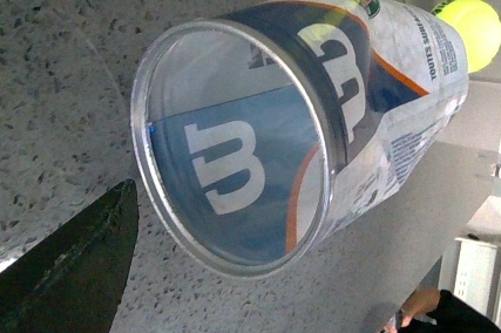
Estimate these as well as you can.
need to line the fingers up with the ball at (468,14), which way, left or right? Right, as far as I can tell.
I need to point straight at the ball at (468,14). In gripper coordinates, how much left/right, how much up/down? It's 14.7 cm to the right and 6.1 cm down in the gripper's frame.
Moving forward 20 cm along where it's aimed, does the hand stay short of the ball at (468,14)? Yes
